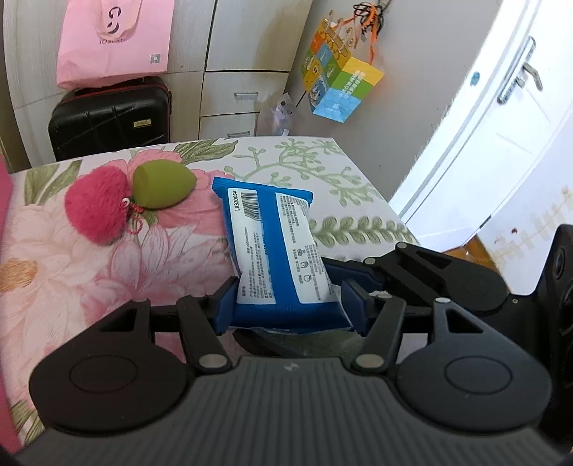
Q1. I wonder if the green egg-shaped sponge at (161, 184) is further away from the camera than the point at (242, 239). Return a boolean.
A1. true

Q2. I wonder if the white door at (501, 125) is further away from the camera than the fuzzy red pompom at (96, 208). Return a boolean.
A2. true

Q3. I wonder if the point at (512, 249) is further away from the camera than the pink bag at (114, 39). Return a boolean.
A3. true

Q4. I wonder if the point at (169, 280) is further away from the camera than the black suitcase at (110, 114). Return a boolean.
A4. false

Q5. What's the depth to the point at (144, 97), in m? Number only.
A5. 0.553

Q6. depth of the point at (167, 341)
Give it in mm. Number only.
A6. 142

